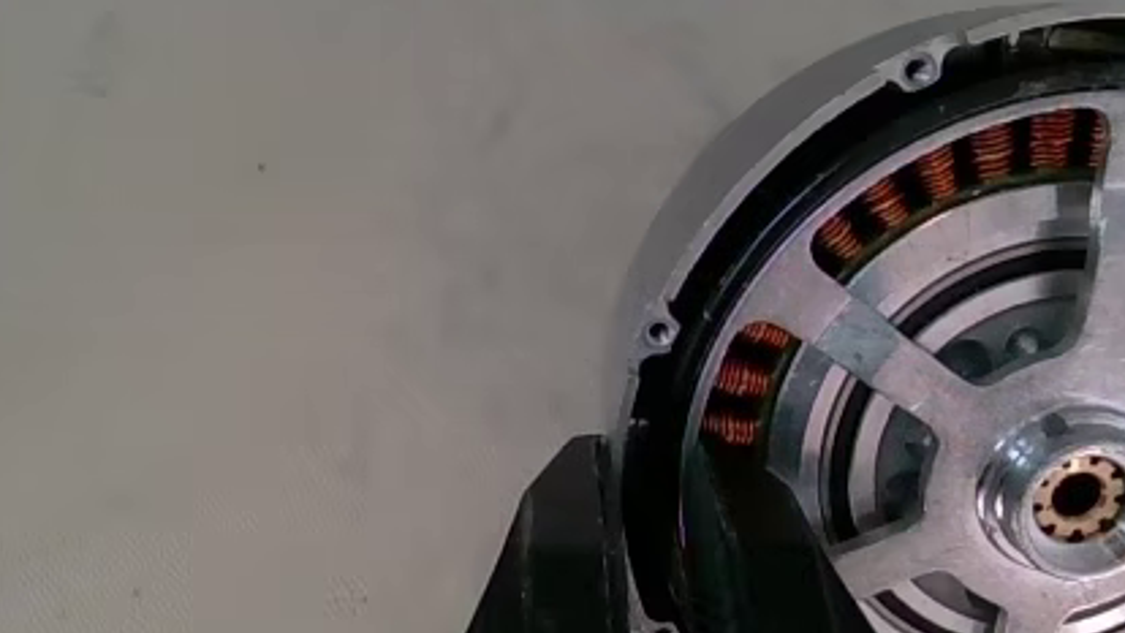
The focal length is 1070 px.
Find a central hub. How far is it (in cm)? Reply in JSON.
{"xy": [1074, 490], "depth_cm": 9.6}
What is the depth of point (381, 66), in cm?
18.0
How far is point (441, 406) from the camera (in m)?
0.175
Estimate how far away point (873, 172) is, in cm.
9.1
